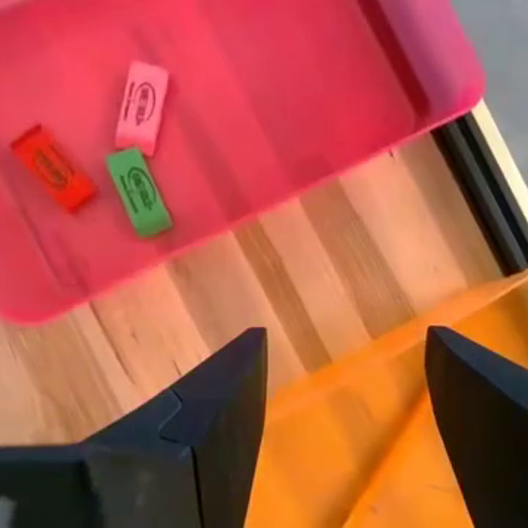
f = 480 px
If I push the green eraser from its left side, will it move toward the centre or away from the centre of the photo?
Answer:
toward the centre
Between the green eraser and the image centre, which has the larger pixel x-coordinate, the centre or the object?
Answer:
the centre
